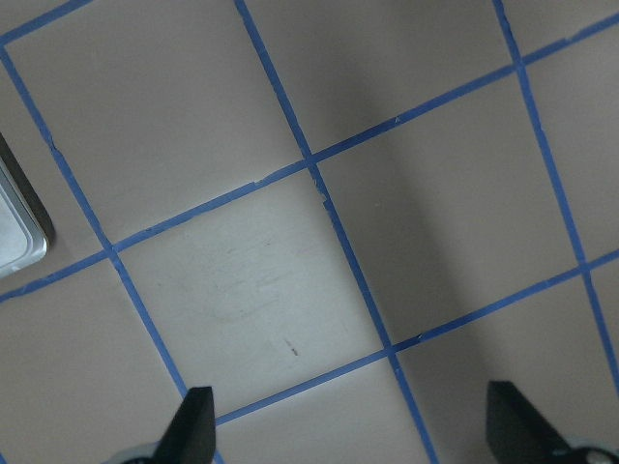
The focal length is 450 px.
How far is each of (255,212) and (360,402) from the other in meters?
0.258

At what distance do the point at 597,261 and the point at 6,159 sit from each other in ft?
2.149

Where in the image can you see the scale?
[18, 229]

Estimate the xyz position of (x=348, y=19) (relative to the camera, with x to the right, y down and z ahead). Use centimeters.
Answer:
(3.7, -21.7, 45.4)

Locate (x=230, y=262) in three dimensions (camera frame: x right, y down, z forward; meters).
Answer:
(-0.091, 0.032, 0.500)

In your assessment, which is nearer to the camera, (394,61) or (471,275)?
(394,61)

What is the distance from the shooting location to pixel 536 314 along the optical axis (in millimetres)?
518

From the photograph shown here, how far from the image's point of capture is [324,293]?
0.509 m

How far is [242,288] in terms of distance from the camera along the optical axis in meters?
0.506

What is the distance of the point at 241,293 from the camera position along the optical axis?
1.662 feet

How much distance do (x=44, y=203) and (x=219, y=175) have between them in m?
0.192

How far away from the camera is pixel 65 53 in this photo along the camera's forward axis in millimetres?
455

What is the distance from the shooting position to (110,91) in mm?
463

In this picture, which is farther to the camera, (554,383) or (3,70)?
(554,383)

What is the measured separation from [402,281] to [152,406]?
329 mm

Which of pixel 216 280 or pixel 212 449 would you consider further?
pixel 216 280

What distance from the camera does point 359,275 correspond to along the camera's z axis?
505 mm

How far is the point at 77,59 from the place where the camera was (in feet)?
1.497
